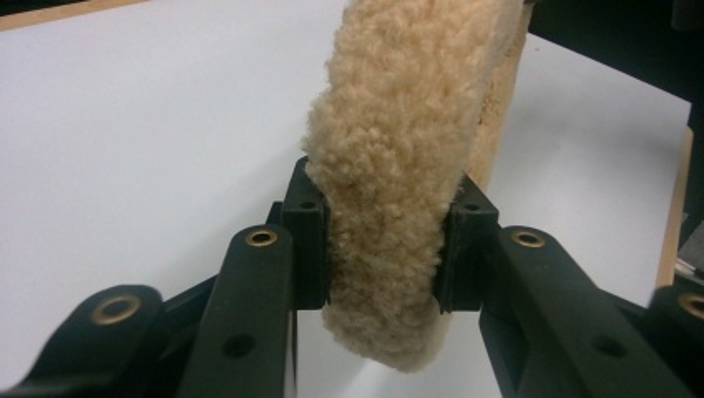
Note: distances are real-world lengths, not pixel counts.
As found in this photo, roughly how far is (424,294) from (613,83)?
0.49 m

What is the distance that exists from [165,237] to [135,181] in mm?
50

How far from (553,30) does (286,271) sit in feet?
1.95

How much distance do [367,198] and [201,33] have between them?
1.140ft

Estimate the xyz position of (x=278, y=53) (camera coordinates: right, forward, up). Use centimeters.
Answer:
(-7.3, 35.2, 14.3)

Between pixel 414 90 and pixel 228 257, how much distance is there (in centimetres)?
5.4

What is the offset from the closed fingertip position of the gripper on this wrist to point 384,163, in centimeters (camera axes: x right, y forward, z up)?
(0.3, -2.3, 0.4)

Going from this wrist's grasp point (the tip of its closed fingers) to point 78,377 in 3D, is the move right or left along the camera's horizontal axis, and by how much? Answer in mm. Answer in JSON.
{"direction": "left", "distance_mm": 41}

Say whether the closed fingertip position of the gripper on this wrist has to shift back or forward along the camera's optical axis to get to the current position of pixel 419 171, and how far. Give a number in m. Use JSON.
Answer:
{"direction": "back", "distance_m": 0.023}

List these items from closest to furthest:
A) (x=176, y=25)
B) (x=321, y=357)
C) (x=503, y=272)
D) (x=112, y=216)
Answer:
(x=503, y=272) → (x=321, y=357) → (x=112, y=216) → (x=176, y=25)

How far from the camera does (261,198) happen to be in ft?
0.75

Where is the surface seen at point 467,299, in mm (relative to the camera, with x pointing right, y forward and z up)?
(29, 89, -25)

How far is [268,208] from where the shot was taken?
0.740 ft

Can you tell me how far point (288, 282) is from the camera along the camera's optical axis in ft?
0.21

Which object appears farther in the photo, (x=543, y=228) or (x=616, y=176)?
(x=616, y=176)

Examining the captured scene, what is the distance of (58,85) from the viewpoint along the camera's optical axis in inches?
10.63

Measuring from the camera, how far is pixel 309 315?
184 millimetres

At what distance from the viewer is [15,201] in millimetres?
199

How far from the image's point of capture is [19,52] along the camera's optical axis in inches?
11.39

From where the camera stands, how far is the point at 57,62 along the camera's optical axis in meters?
0.29

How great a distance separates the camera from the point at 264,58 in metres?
0.34

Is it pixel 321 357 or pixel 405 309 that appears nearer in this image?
pixel 405 309

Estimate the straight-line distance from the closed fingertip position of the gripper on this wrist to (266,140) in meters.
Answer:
0.18

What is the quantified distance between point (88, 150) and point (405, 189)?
0.24 m

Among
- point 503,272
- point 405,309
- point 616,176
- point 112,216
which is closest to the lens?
point 503,272

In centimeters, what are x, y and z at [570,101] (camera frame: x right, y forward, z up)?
(23.5, 38.5, 10.5)
